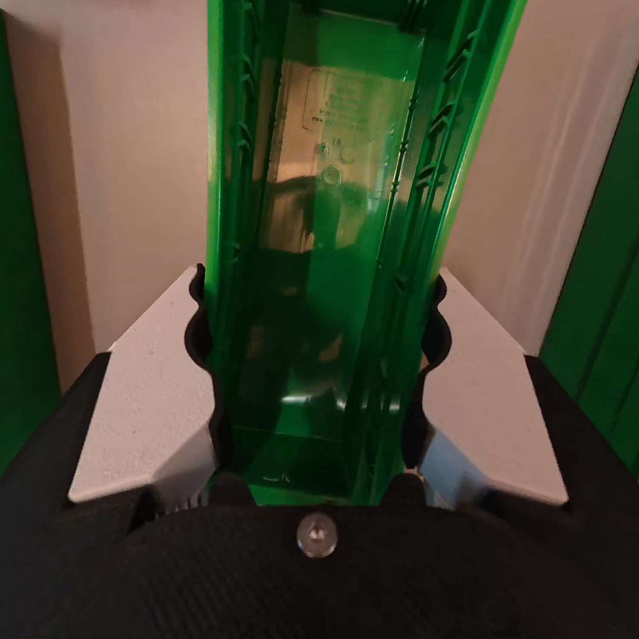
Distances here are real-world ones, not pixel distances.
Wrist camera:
Input: What's the distance between the spot at pixel (202, 332) and the spot at pixel (625, 332)? Round it.
Output: From the spot at pixel (202, 332) to the spot at pixel (625, 332) it is 8 inches.
Input: the depth at the spot at pixel (625, 332)? Round it.
Output: Relative to the camera, the spot at pixel (625, 332) sits at a depth of 7 inches.
Input: Compute the norm of the vector from the spot at pixel (306, 458) to the spot at pixel (437, 326). Round it.
Output: The 3D distance between the spot at pixel (306, 458) and the spot at pixel (437, 326) comes to 6 inches.
Input: Do you think the spot at pixel (306, 458) or the spot at pixel (60, 358) is closer to the camera?
Output: In this photo, of the spot at pixel (306, 458) and the spot at pixel (60, 358), the one closer to the camera is the spot at pixel (306, 458).
Input: camera to the spot at pixel (241, 134) distance pls
Round it.
Output: The range from the camera to the spot at pixel (241, 134) is 5 inches.
Input: Depth to the spot at pixel (437, 326), please. Round it.
Output: From where the picture was taken, the spot at pixel (437, 326) is about 4 inches away.
Input: How far is the spot at pixel (241, 134) located from the spot at pixel (60, 358)? Round it.
Output: From the spot at pixel (241, 134) to the spot at pixel (60, 358) it is 9 inches.
